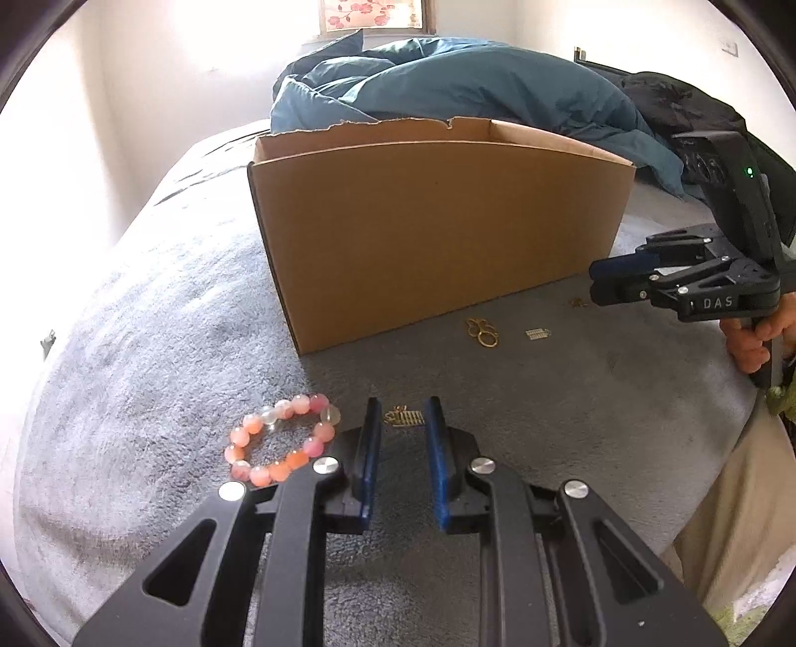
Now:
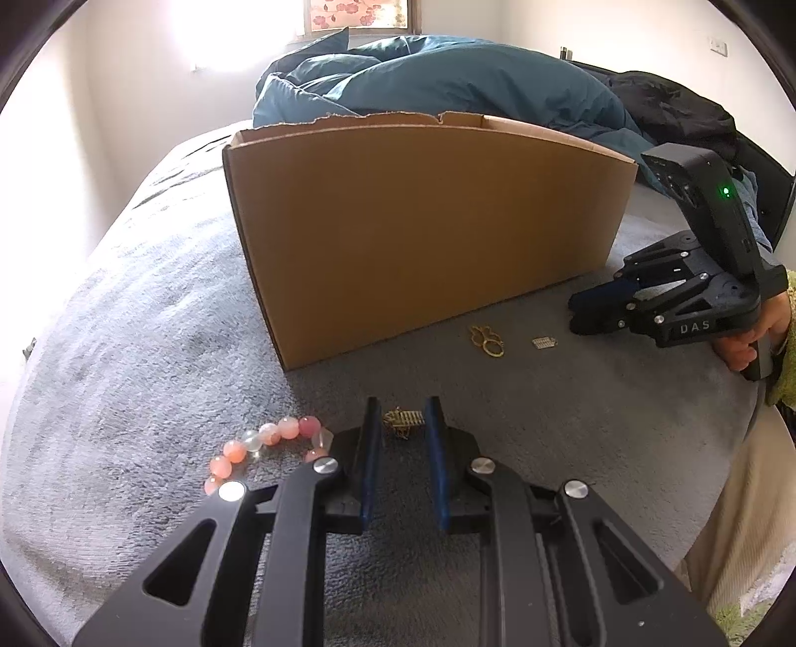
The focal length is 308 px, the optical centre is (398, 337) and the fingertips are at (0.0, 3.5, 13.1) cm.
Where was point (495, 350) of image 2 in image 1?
[489, 341]
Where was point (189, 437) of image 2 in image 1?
[212, 412]
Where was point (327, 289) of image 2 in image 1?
[339, 287]
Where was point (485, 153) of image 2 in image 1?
[490, 163]
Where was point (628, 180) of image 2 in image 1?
[628, 184]
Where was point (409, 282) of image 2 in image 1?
[413, 280]
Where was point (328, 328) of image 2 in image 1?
[339, 319]
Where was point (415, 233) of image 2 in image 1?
[418, 238]
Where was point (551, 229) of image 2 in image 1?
[550, 232]
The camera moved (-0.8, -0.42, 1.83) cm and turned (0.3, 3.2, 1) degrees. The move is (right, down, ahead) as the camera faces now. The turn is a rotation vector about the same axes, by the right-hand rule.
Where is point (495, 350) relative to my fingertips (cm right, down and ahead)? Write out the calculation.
In image 1: (489, 341)
Lens distortion: small
Without the rotation = (489, 341) rotated by (-0.3, -3.2, -1) degrees = (471, 341)
Shift in x = 471 − 495 = -24 px
Pixels from centre = 471 − 398 = 73 px
Depth = (focal length × move right − pixels from centre × move ahead) / shift = (308 × (-0.8) − 73 × 1.83) / (-24) = (-246.4 − 133.59) / (-24) = -379.99 / (-24) = 15.8 cm
Right of the camera = (x − centre x) × depth / focal length = (495 − 398) × 15.8 / 308 = 5.0 cm
Down from the camera = (y − centre y) × depth / focal length = (350 − 337) × 15.8 / 308 = 0.7 cm
Offset = (right, down, depth) − fingertips = (5.0, 0.7, 15.8) − (0.0, 3.5, 13.1) = (5.0, -2.8, 2.7) cm
Would closing now pinch that exact spot? no
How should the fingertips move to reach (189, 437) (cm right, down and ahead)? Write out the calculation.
In image 1: (212, 412)
Lens distortion: too large to triangulate
Estimated depth ≈ 11.7 cm
Right of the camera ≈ -10.0 cm
Down from the camera ≈ 4.8 cm
Offset = (right, down, depth) − fingertips = (-10.0, 4.8, 11.7) − (0.0, 3.5, 13.1) = (-10.0, 1.3, -1.4) cm
Would closing now pinch that exact spot? no
